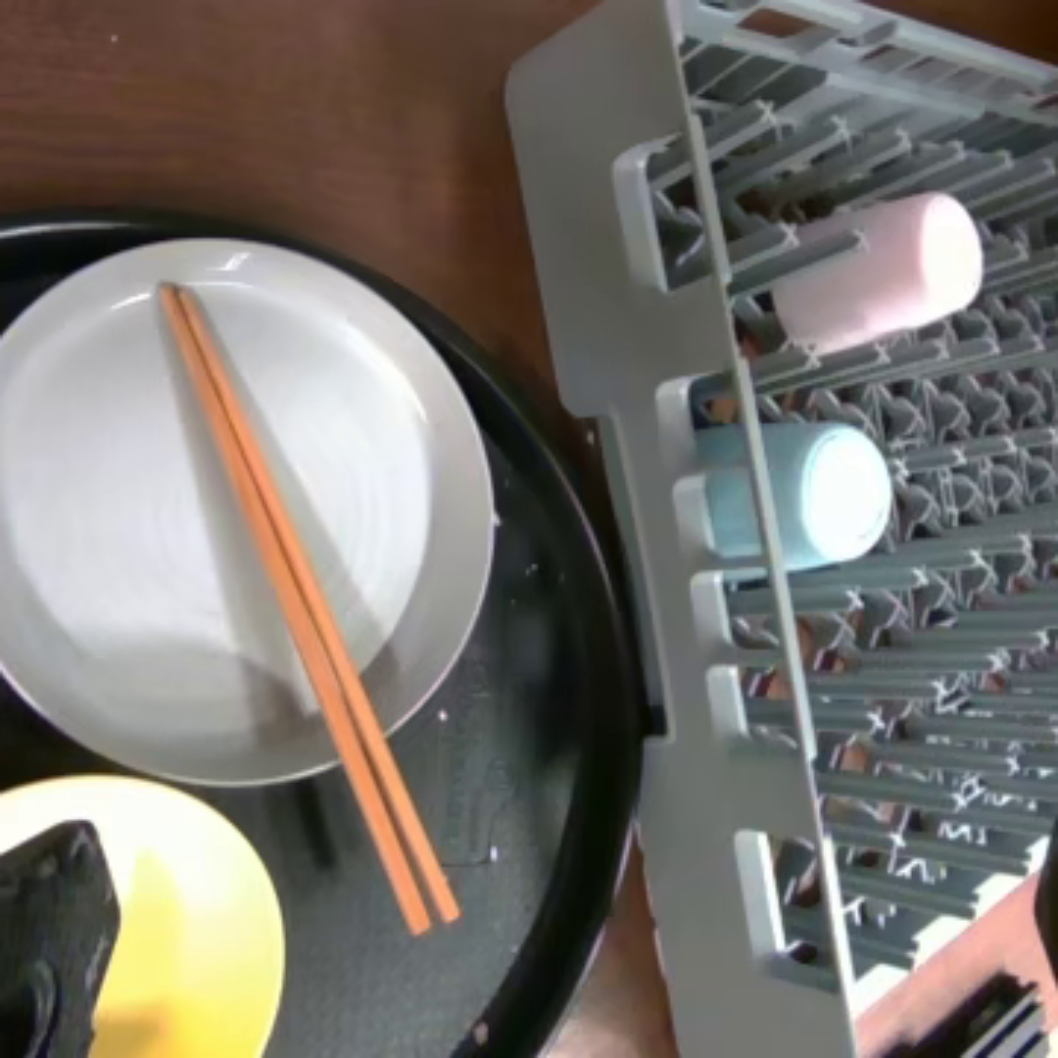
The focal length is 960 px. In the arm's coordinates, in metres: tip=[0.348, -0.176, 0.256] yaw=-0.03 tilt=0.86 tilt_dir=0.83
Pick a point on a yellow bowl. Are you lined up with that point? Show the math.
Yellow bowl: pixel (192, 974)
Where the gripper would land if it went straight down: (88, 737)
Offset right in the picture ≈ 0.035 m
Offset up in the picture ≈ -0.075 m
Picture right, in the arm's axes = (cos(yaw), sin(yaw)) = (cos(-0.03), sin(-0.03)) = (1.000, -0.030)
Picture up, in the arm's axes = (-sin(yaw), cos(yaw)) = (0.030, 1.000)
Move = offset right * picture right + offset up * picture up = 0.035 * (1.000, -0.030) + (-0.075) * (0.030, 1.000) = (0.033, -0.076) m
Target = tip + move = (0.348, -0.176) + (0.033, -0.076) = (0.381, -0.252) m
Distance to move = sqrt(0.033^2 + (-0.076)^2) = 0.083 m
Lined up (within 0.02 m)? 0.083 >= 0.02, so no
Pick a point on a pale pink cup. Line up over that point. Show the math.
Pale pink cup: pixel (897, 283)
Where the gripper would land if it went straight down: (88, 737)
Offset right in the picture ≈ 0.320 m
Offset up in the picture ≈ 0.209 m
Picture right, in the arm's axes = (cos(yaw), sin(yaw)) = (cos(-0.03), sin(-0.03)) = (1.000, -0.030)
Picture up, in the arm's axes = (-sin(yaw), cos(yaw)) = (0.030, 1.000)
Move = offset right * picture right + offset up * picture up = 0.320 * (1.000, -0.030) + 0.209 * (0.030, 1.000) = (0.326, 0.199) m
Target = tip + move = (0.348, -0.176) + (0.326, 0.199) = (0.674, 0.023) m
Distance to move = sqrt(0.326^2 + 0.199^2) = 0.382 m
Already lined up (within 0.02 m)? 0.382 >= 0.02, so no
